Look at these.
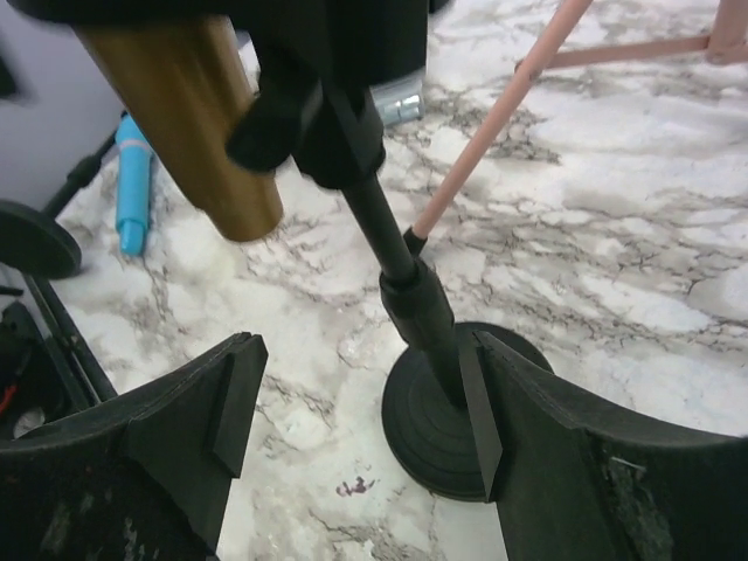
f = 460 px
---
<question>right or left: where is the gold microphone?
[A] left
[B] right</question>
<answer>A</answer>
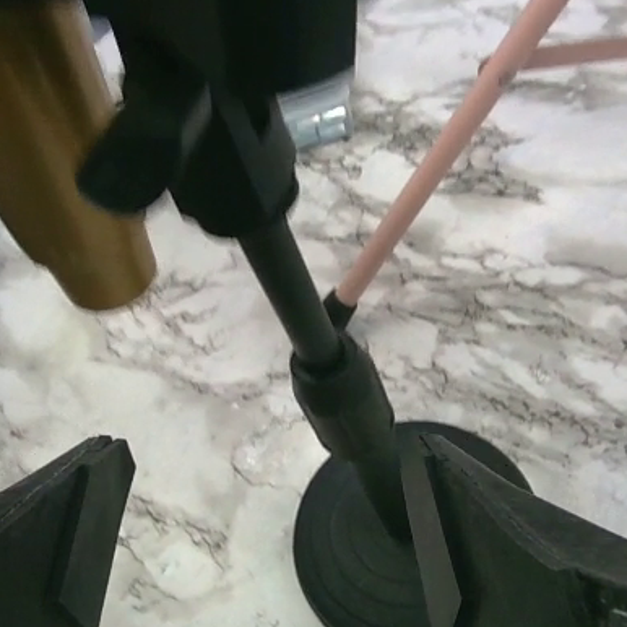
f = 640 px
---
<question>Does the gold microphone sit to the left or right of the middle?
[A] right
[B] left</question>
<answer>B</answer>
